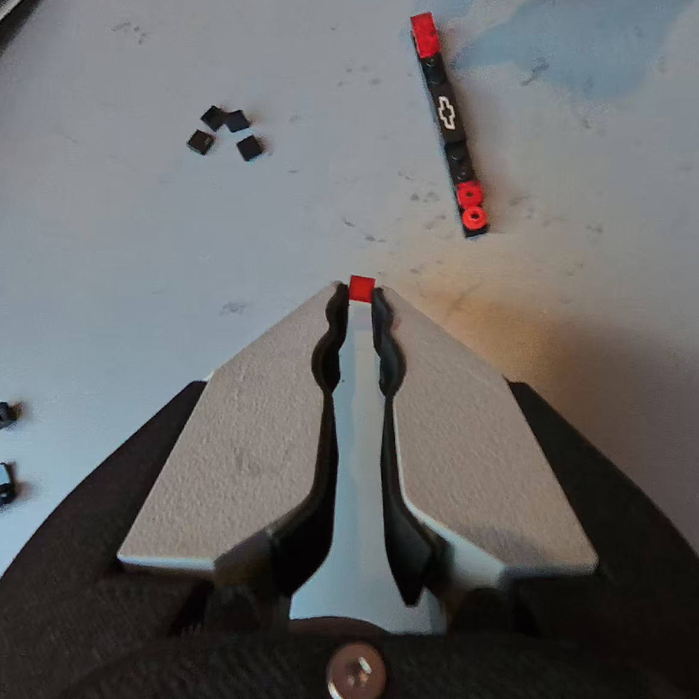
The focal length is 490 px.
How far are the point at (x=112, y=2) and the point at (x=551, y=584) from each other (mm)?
276 mm
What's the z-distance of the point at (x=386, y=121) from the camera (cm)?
18.3 cm
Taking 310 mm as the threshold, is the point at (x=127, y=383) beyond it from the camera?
No
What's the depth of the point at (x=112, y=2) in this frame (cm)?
21.7 cm
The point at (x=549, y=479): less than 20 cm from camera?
Yes
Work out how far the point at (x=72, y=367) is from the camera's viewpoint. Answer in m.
0.184 m
